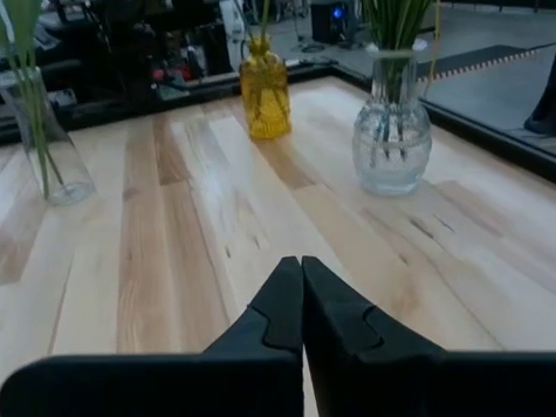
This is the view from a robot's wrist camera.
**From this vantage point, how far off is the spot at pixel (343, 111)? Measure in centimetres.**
Roughly 58.7 cm

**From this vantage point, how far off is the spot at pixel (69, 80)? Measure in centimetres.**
Roughly 93.4 cm

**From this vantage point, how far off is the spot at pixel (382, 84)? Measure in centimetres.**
Roughly 33.7 cm

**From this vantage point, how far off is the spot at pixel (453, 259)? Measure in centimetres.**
Roughly 28.9 cm

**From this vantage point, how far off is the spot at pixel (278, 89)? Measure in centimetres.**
Roughly 51.0 cm

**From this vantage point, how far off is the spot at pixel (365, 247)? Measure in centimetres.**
Roughly 31.1 cm

